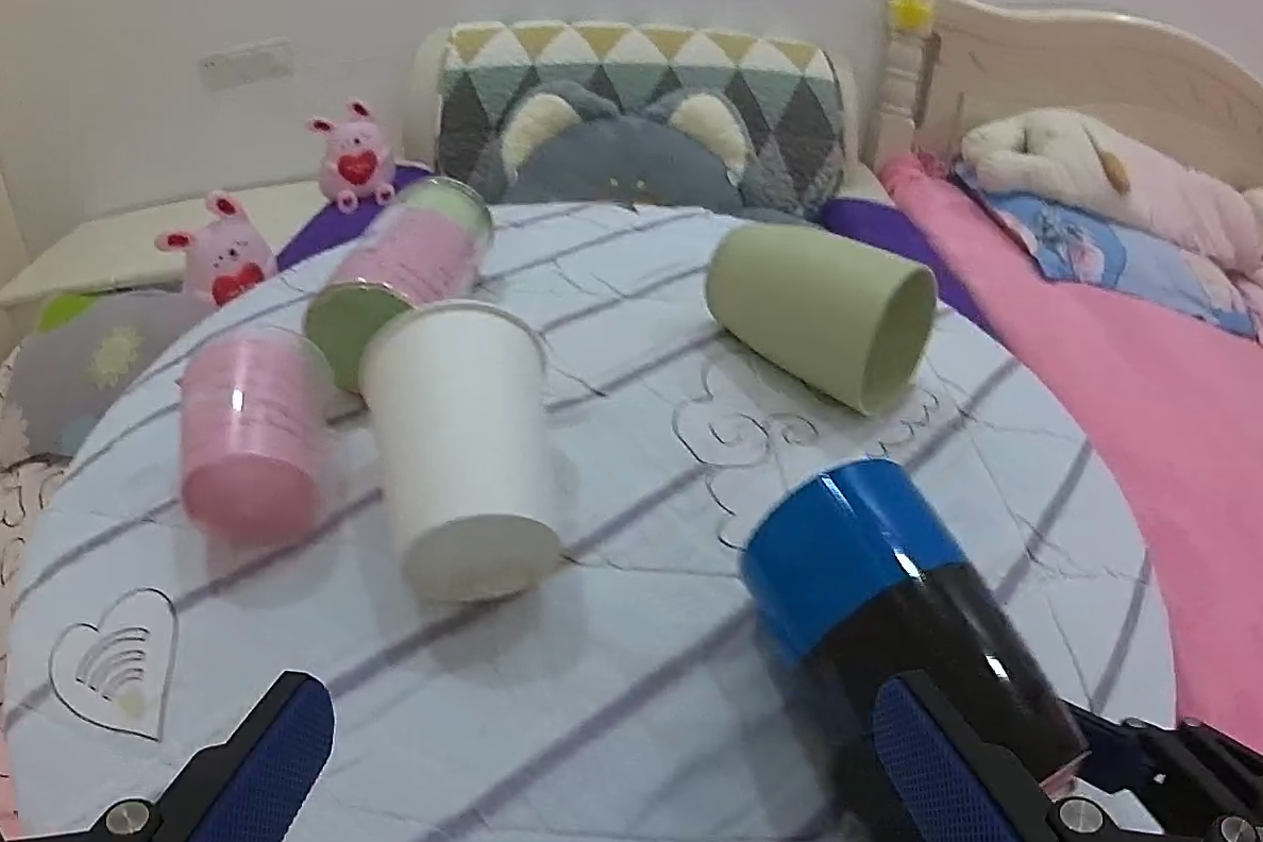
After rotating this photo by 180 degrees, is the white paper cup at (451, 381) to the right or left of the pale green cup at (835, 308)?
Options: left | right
right
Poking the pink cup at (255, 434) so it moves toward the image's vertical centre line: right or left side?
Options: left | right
left
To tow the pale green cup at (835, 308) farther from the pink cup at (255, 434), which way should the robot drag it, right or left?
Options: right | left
right
